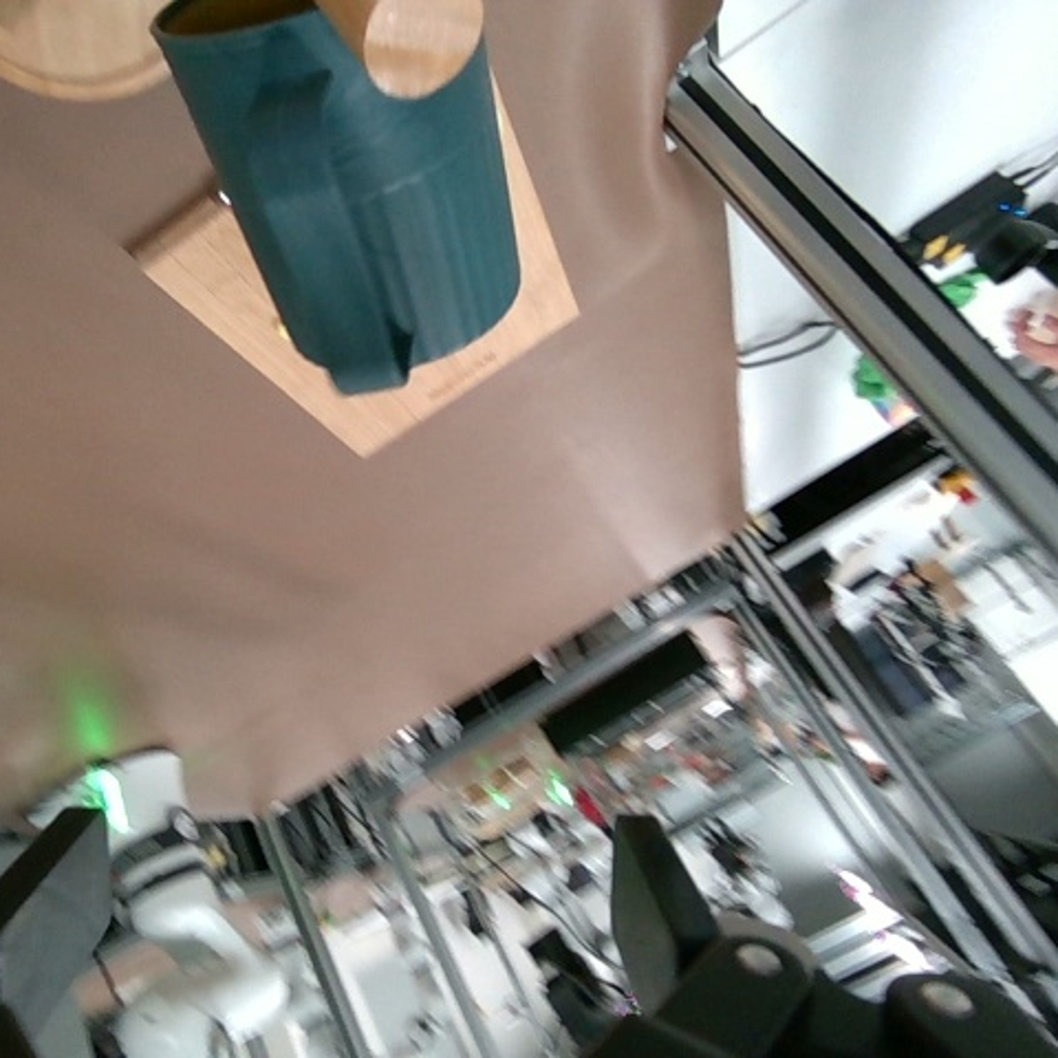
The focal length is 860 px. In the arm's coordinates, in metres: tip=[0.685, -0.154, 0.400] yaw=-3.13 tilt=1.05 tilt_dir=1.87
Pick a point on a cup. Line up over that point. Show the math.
Cup: pixel (347, 199)
Spot straight below the gripper: above the image
Gap right in the image ~ 0.058 m
Gap up in the image ~ 0.039 m (measured in the arm's xy plane; from this camera angle, the point appears below the landing spot)
Image right, in the arm's axes = (cos(yaw), sin(yaw)) = (cos(-3.13), sin(-3.13)) = (-1.000, -0.012)
Image up, in the arm's axes = (-sin(yaw), cos(yaw)) = (0.012, -1.000)
Move = gap right * image right + gap up * image up = 0.058 * (-1.000, -0.012) + 0.039 * (0.012, -1.000) = (-0.058, -0.040) m
New position = tip + move = (0.685, -0.154) + (-0.058, -0.040) = (0.627, -0.194) m
Distance to move = sqrt((-0.058)**2 + (-0.040)**2) = 0.070 m
Already lined up (within 0.02 m)? 0.070 >= 0.02, so no
